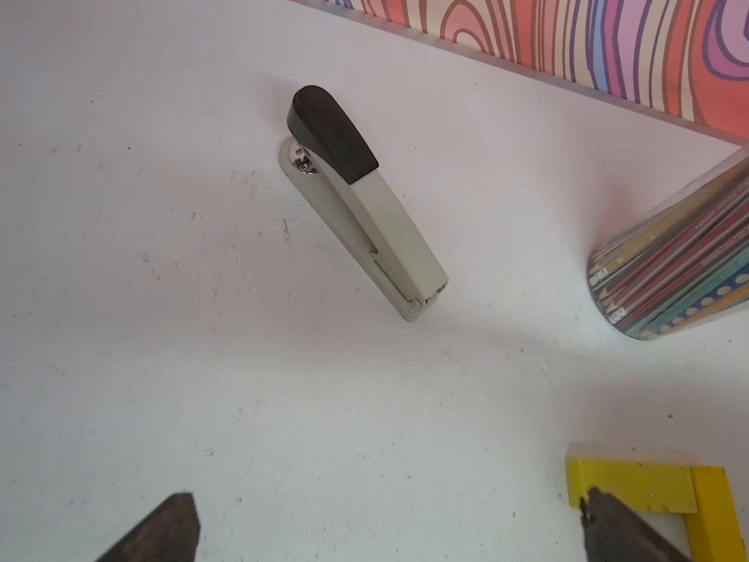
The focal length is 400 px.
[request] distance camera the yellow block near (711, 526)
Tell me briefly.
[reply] It's roughly 263 millimeters from the lens.
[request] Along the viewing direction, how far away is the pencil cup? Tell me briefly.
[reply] Close to 220 millimeters.
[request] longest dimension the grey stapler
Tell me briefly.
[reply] Around 139 millimeters long.
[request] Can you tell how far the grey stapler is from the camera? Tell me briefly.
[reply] I'd say 242 millimeters.
